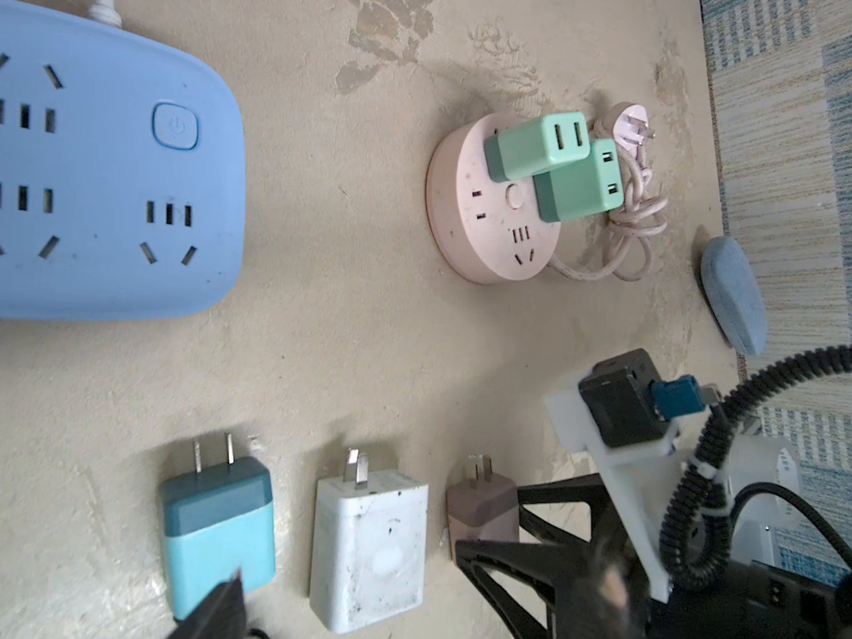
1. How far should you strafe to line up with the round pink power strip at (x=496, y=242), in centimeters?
5.2 cm to the right
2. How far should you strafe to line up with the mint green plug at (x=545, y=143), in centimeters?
7.5 cm to the right
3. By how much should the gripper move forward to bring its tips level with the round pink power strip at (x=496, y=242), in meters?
0.193 m
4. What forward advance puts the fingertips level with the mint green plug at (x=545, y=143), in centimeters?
19.4 cm
